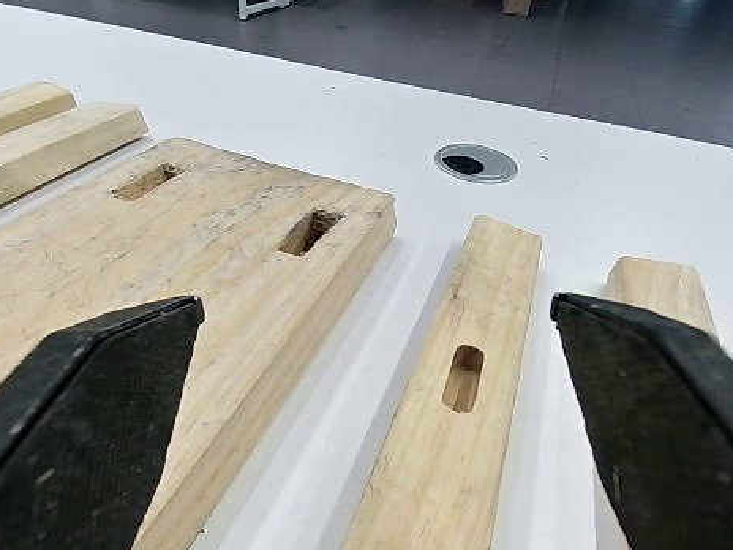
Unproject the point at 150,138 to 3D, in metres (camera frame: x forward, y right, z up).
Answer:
(0.340, -0.150, 0.095)

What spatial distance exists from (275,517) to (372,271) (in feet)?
0.42

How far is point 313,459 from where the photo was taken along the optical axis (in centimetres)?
16.3

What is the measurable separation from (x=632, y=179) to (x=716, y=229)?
2.71 inches

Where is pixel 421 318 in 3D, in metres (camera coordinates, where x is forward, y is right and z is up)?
(0.220, 0.025, -0.020)

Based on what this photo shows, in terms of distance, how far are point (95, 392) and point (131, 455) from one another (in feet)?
0.05

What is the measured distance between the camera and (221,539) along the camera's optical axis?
14.2 centimetres

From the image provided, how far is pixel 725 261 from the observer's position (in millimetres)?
273

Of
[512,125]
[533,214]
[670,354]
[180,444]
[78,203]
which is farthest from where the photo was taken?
[512,125]

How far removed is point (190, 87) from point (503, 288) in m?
0.34

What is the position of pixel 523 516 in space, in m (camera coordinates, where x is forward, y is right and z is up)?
(0.153, 0.051, -0.078)

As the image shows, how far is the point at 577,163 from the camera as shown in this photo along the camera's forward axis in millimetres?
359

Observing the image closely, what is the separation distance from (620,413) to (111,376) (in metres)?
0.08

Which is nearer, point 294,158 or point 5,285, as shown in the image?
point 5,285

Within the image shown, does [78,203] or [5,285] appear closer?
[5,285]

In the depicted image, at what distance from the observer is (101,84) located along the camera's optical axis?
408 mm

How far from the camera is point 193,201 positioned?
0.23 meters

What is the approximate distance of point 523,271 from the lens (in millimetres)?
219

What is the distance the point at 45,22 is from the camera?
1.721 ft

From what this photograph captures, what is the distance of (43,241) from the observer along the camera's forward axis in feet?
0.66

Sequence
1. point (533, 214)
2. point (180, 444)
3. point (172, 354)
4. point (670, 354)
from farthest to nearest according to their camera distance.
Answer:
point (533, 214) → point (180, 444) → point (172, 354) → point (670, 354)

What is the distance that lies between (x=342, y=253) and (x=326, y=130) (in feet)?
0.63

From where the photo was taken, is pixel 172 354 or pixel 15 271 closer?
pixel 172 354
